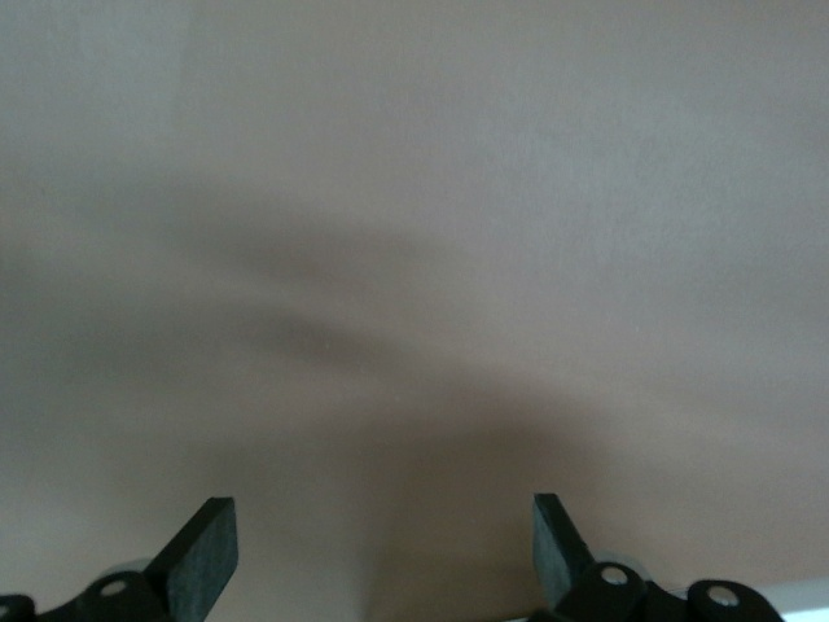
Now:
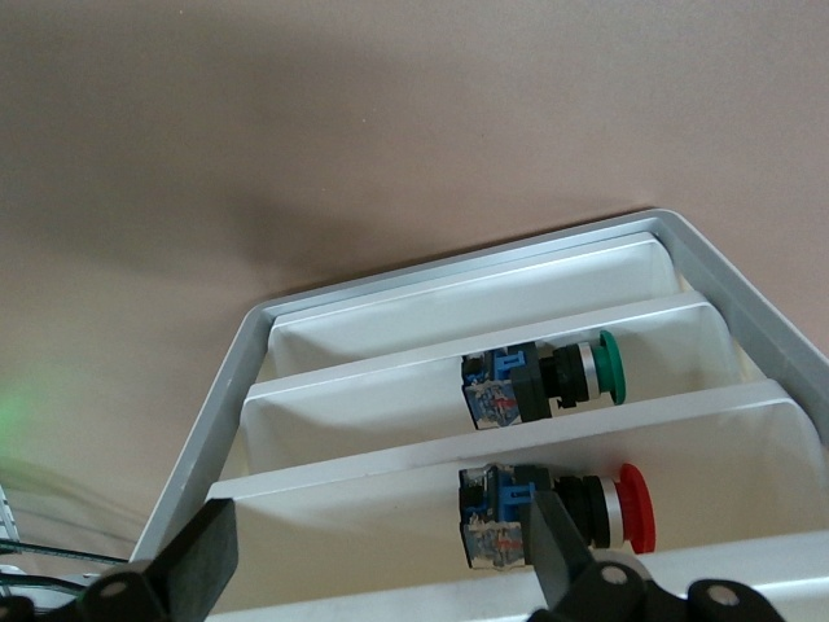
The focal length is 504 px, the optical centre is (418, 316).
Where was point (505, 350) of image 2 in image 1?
out of view
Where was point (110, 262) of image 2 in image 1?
[250, 601]
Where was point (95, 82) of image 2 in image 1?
[287, 484]
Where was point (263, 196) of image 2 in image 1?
[388, 564]
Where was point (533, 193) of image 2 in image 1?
hidden
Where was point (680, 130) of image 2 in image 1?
[706, 542]
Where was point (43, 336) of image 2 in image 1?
out of view
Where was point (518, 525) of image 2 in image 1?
out of view
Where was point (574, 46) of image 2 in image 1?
[627, 487]
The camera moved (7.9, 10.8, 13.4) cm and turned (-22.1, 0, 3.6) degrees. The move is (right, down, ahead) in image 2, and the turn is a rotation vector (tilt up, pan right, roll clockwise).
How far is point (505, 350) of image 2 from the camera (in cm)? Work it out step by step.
Match in image 1: out of view, so can't triangulate
Depth by eye ≈ 25.3 cm
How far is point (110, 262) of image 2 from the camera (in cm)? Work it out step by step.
Match in image 1: (250, 601)
Lens distortion: small
Corrected for the turn = (250, 601) rotated by (22.1, 0, -3.6) degrees = (281, 390)
Shift in x = 281 - 110 = 171 px
Pixels from centre = 281 - 418 = -137 px
Depth = (focal length * move right - pixels from centre * move ahead) / shift = (504 * 7.9 - (-137) * 13.4) / 171 = (3981.6 - (-1835.8)) / 171 = 5817.4 / 171 = 34.0 cm
